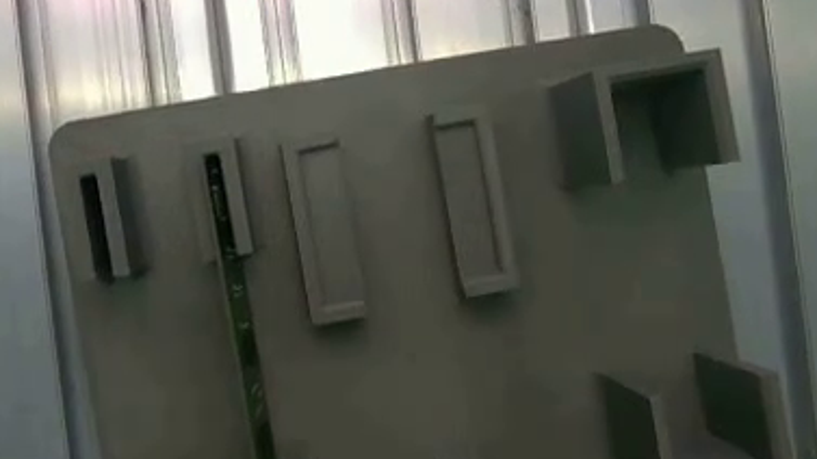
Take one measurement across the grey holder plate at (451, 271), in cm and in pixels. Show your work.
Actual span ≈ 20.3 cm
Edges: (100, 428), (728, 317)
Span in the image = √((728 − 100)² + (428 − 317)²) = 638 px
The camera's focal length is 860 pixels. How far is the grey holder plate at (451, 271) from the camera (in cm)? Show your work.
Distance = focal length × actual span ÷ span in the image = 860 × 20.3 ÷ 638 = 27.4 cm
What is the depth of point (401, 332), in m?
0.27
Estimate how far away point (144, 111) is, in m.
0.27
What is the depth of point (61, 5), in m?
0.28
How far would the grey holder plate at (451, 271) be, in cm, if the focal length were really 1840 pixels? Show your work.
Distance = focal length × actual span ÷ span in the image = 1840 × 20.3 ÷ 638 = 58.5 cm
